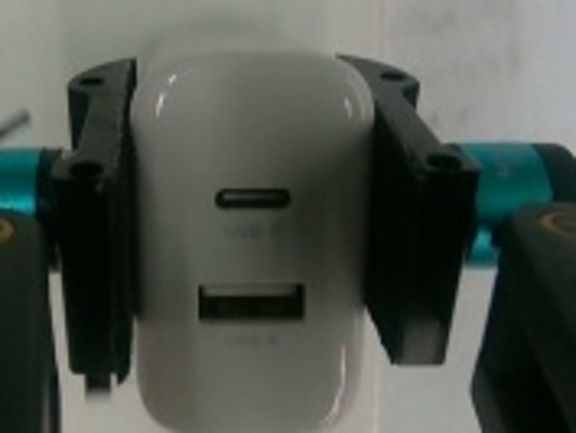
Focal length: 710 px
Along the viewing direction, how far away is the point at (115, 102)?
9.5 cm

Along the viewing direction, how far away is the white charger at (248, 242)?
9.2 cm

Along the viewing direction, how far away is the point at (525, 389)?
7.5 cm

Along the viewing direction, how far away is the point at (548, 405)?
7.1 cm

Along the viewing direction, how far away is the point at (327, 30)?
13.0 cm

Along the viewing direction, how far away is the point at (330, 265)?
9.5 cm

